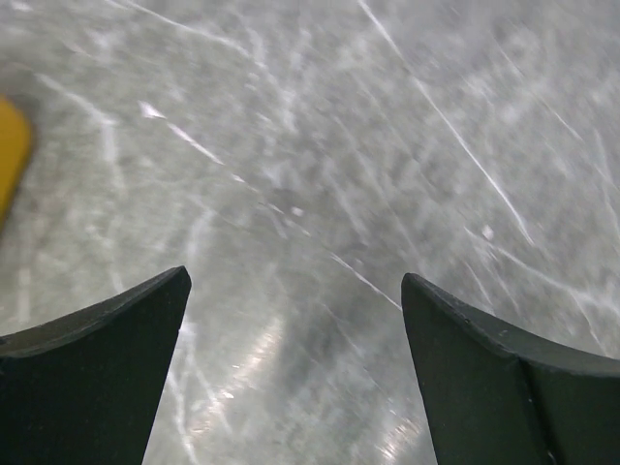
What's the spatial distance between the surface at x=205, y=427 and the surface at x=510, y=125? about 32.0 cm
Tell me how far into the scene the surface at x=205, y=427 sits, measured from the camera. about 26.2 cm
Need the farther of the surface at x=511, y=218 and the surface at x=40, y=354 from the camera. the surface at x=511, y=218
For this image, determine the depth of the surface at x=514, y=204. about 28.0 cm
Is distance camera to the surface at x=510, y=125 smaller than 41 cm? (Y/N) Y
